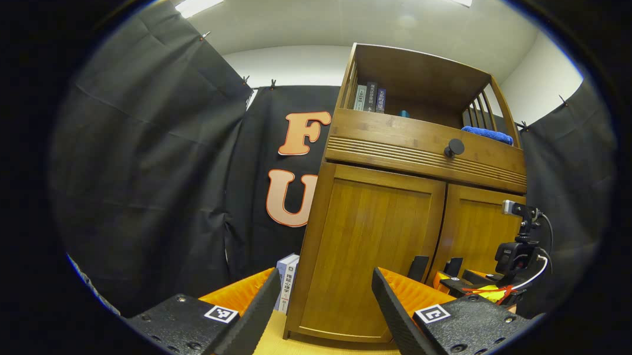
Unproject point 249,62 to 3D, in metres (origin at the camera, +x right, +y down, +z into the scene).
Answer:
(-0.717, -1.372, 1.546)

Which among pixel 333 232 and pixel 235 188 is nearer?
pixel 333 232

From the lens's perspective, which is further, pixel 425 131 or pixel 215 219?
pixel 215 219

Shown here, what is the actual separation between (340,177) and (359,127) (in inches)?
5.12

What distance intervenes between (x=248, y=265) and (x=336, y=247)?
3.005ft

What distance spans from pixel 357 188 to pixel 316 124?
0.77 m

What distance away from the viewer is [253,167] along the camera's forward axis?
1.05 meters

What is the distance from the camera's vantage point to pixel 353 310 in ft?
0.95

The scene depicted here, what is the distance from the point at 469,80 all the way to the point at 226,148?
125.9 cm

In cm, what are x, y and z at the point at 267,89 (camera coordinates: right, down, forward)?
(-34.4, -69.2, 114.5)

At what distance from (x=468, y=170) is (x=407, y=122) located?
176 millimetres

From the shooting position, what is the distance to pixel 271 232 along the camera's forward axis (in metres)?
0.98

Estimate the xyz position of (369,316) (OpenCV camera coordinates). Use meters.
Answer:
(0.107, 0.332, 0.279)

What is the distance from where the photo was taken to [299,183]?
963mm

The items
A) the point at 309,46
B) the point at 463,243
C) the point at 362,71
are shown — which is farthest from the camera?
the point at 309,46

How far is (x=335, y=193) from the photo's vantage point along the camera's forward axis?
0.34m

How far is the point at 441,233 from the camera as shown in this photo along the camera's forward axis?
294mm

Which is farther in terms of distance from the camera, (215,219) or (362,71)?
(215,219)

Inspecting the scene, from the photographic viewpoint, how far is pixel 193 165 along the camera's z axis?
0.77 metres

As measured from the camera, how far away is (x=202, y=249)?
794 mm

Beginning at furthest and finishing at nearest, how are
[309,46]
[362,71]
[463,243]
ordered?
[309,46]
[362,71]
[463,243]

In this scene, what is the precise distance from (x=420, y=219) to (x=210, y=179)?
967 mm

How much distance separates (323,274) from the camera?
316 millimetres
